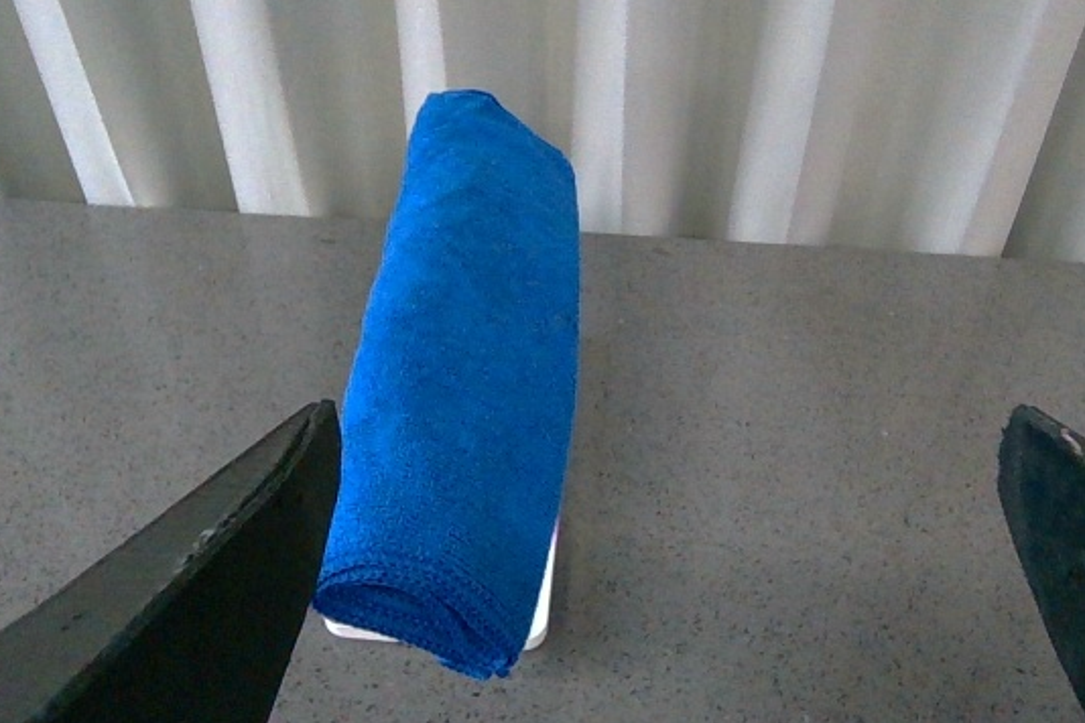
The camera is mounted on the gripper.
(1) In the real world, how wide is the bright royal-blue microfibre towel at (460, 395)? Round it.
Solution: Roughly 9 cm
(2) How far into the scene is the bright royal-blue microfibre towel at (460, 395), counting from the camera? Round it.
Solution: Roughly 30 cm
